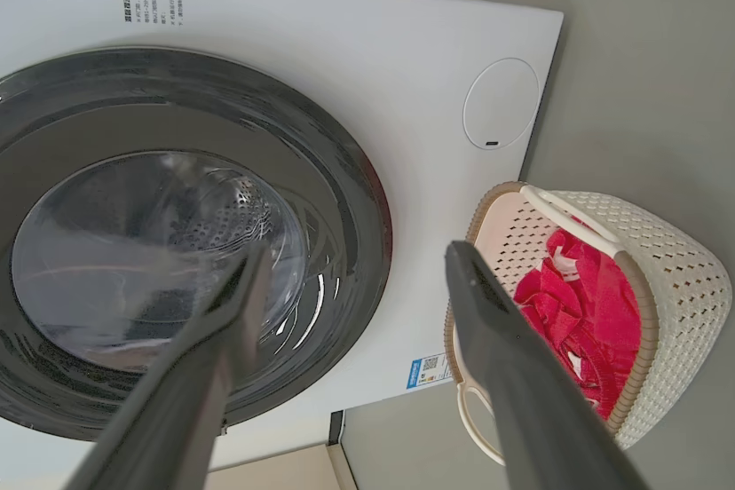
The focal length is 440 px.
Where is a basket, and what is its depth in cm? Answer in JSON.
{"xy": [675, 272], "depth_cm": 33.5}
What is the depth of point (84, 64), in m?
0.33
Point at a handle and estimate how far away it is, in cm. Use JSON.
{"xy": [604, 241], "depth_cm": 32.9}
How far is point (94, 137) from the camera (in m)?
0.36
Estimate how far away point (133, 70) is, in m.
0.34
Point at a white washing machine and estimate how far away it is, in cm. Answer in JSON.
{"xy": [75, 121], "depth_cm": 34.5}
